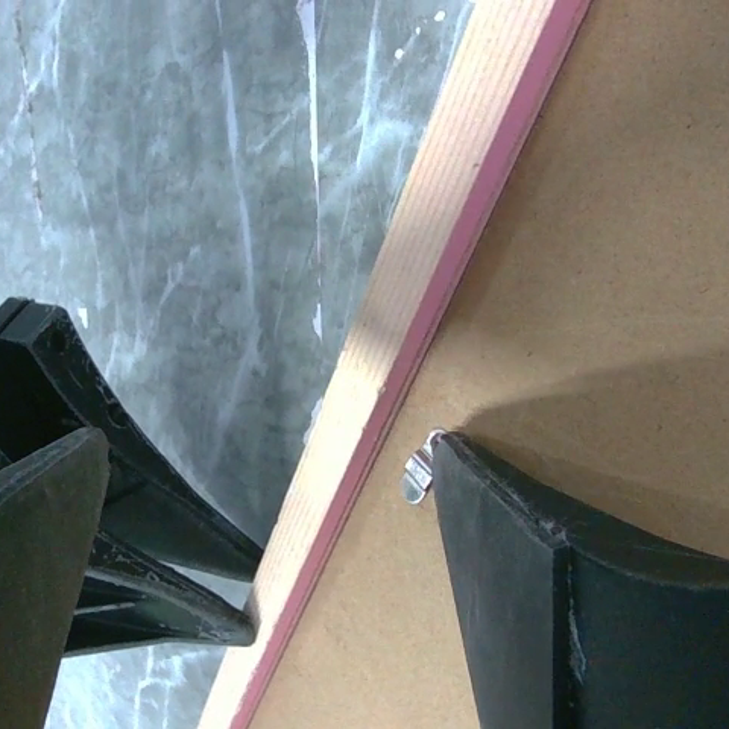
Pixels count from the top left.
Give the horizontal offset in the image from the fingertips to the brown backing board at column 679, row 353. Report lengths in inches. right by 3 inches
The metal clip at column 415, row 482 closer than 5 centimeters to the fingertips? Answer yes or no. yes
